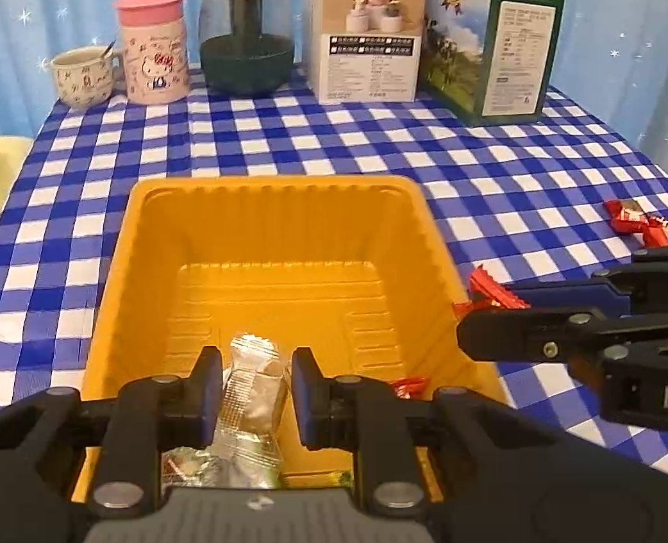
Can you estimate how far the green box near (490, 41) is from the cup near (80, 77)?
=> 20 inches
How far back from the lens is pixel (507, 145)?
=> 22 inches
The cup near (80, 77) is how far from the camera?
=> 20 inches
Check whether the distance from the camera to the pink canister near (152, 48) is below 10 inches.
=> No
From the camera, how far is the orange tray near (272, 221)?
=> 14 inches
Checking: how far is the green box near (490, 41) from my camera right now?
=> 19 inches
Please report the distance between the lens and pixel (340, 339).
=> 13 inches
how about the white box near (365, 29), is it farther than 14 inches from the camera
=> Yes
